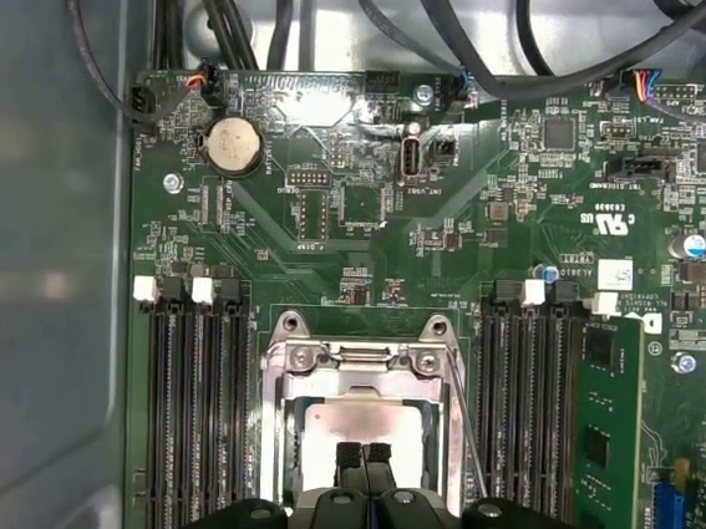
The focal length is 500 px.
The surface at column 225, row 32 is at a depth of 197 millimeters.
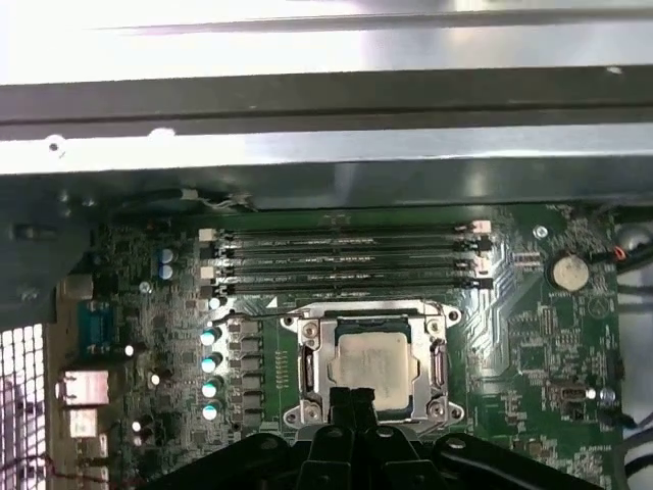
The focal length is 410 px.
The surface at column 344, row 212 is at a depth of 230 millimeters.
